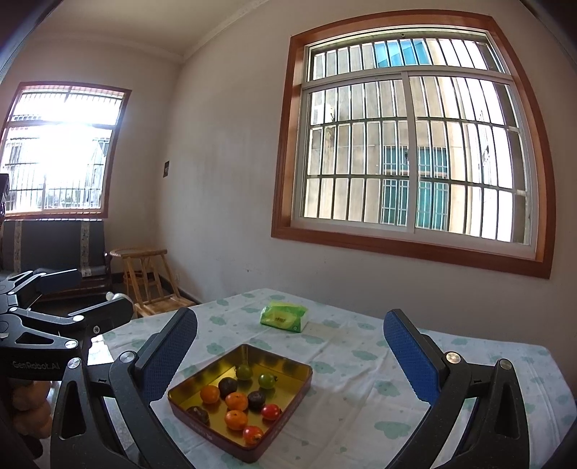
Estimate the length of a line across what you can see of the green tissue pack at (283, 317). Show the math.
Physical size ≈ 8.5 cm
Endpoints: (281, 329), (287, 302)
Size in pixels = √((287 - 281)² + (329 - 302)²) = 28 px
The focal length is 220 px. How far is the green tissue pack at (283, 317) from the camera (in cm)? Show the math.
Distance = focal length × physical size / size in pixels = 220 × 8.5 / 28 = 66.8 cm
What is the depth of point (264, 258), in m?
1.39
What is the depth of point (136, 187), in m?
2.39
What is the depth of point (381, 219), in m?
1.16
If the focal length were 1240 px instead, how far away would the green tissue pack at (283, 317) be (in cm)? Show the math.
Distance = focal length × physical size / size in pixels = 1240 × 8.5 / 28 = 376.4 cm
